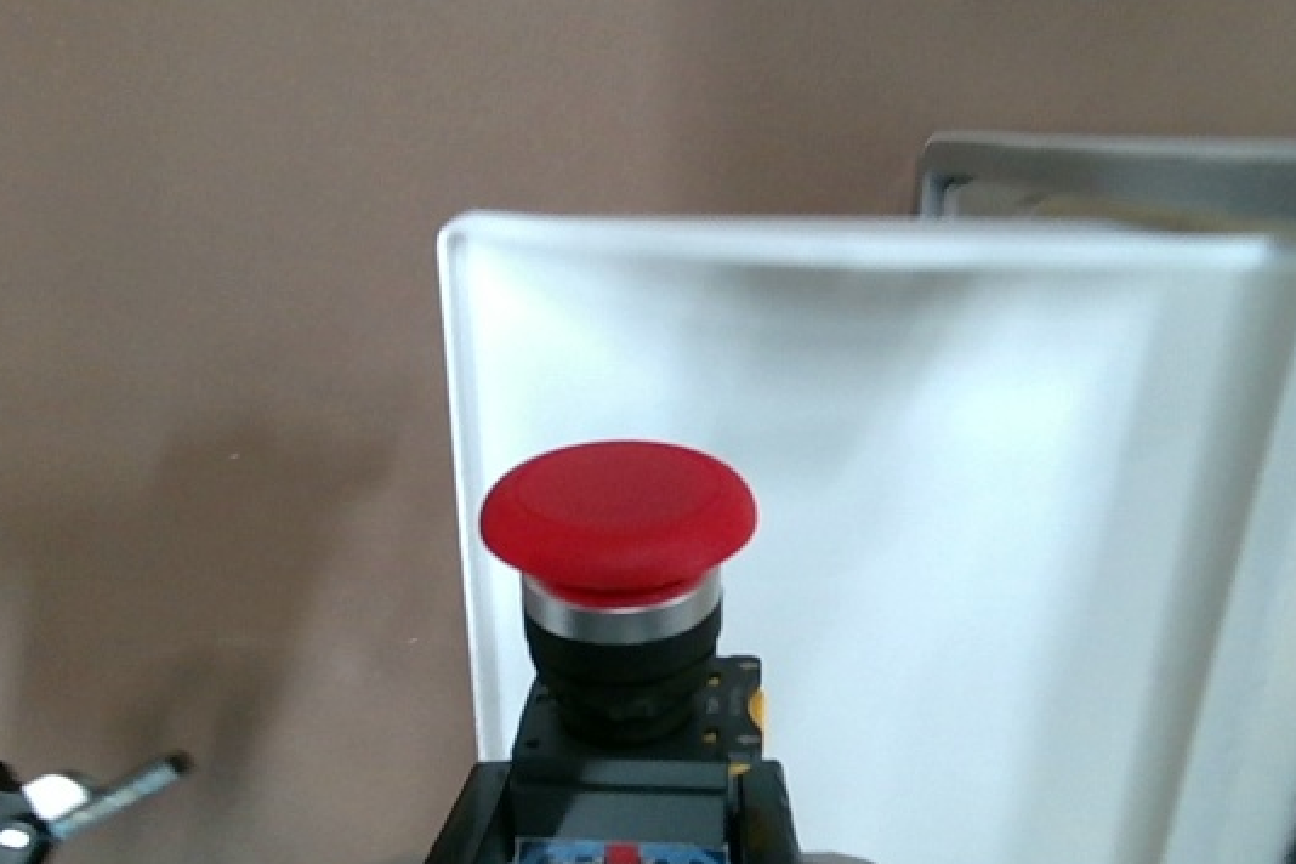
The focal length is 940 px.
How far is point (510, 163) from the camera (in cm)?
34.7
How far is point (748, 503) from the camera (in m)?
0.14
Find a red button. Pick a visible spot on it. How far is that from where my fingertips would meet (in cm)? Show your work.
Where the fingertips would meet: pixel (626, 809), depth: about 16.4 cm
Red button: pixel (620, 523), depth: about 13.6 cm
Ahead = object depth - fingertip depth = 13.6 - 16.4 = -2.8 cm
Right of the fingertips: about 0.1 cm
Down from the fingertips: about -5.2 cm
Distance = sqrt(ahead^2 + right^2 + down^2) = sqrt((-2.8)^2 + 0.1^2 + (-5.2)^2) = 5.9 cm
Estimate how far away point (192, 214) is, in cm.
34.5
